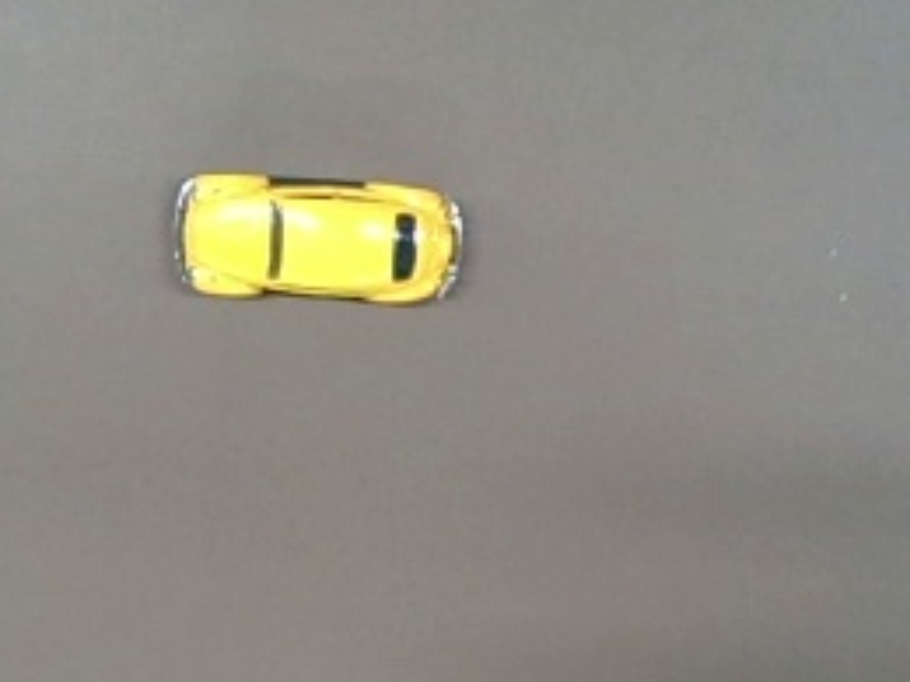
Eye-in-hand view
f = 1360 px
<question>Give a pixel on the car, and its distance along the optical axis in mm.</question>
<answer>(316, 239), 508 millimetres</answer>
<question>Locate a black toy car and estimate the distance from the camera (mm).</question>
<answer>can't see any black toy car</answer>
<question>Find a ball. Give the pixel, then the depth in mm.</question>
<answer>no ball in this image</answer>
